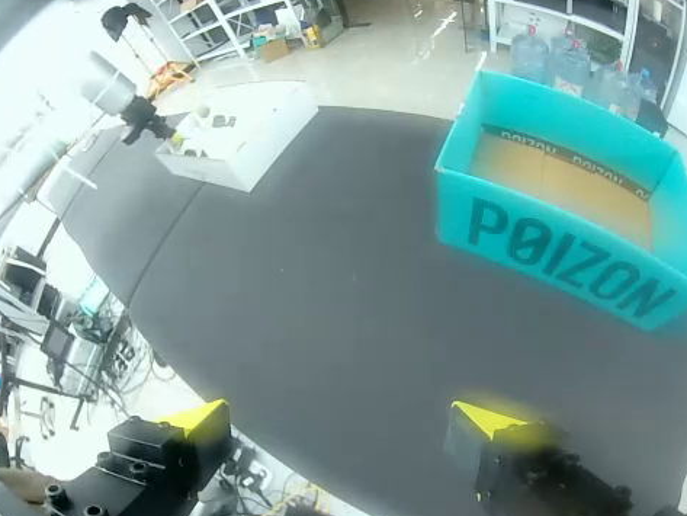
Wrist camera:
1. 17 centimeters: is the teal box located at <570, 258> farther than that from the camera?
Yes.
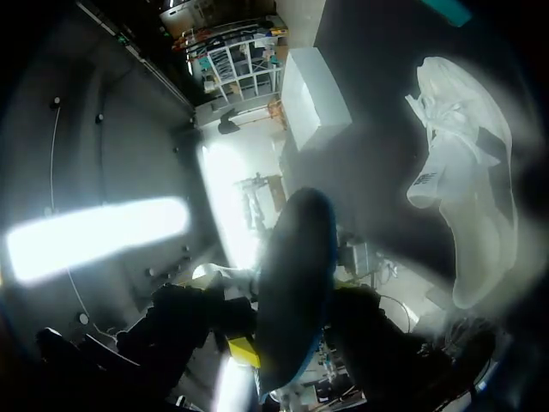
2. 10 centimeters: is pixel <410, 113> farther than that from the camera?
Yes.
